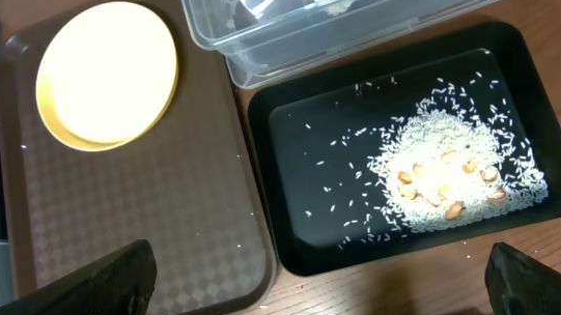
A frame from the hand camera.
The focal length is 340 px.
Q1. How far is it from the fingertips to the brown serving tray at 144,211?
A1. 34.2 centimetres.

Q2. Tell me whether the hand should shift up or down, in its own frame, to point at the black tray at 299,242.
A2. Down.

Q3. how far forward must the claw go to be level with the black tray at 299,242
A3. 19.9 centimetres.

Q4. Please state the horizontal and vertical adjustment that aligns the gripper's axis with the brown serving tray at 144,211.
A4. Left by 19.4 centimetres, then down by 15.0 centimetres.

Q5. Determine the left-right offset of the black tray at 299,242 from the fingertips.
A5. Left by 1.9 centimetres.

